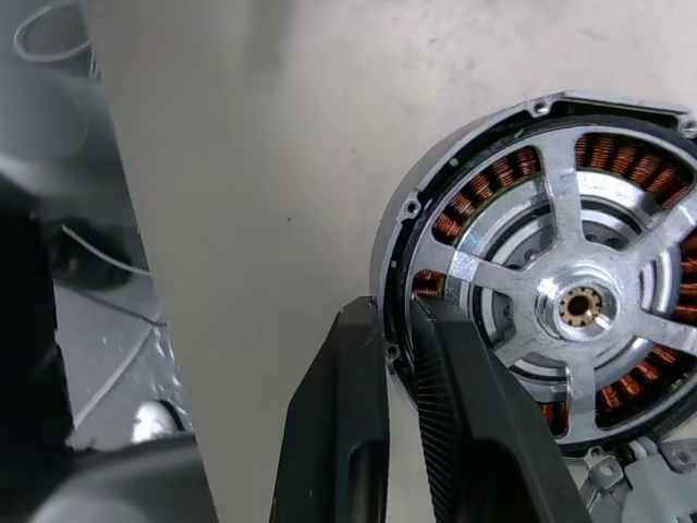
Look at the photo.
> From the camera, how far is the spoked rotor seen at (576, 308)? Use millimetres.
From the viewpoint of this photo, the spoked rotor seen at (576, 308) is 91 millimeters away.
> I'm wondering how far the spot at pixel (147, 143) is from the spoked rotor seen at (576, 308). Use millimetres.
The 3D distance between the spoked rotor seen at (576, 308) and the spot at pixel (147, 143) comes to 142 millimeters.
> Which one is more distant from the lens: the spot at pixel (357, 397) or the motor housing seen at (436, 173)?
Of the spot at pixel (357, 397) and the motor housing seen at (436, 173), the one sitting further away is the motor housing seen at (436, 173).
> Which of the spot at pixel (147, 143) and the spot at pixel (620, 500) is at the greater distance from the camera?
Comparing the spot at pixel (620, 500) and the spot at pixel (147, 143), the more distant object is the spot at pixel (147, 143).
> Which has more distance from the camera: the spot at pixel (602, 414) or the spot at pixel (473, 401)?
Of the spot at pixel (473, 401) and the spot at pixel (602, 414), the more remote from the camera is the spot at pixel (602, 414).
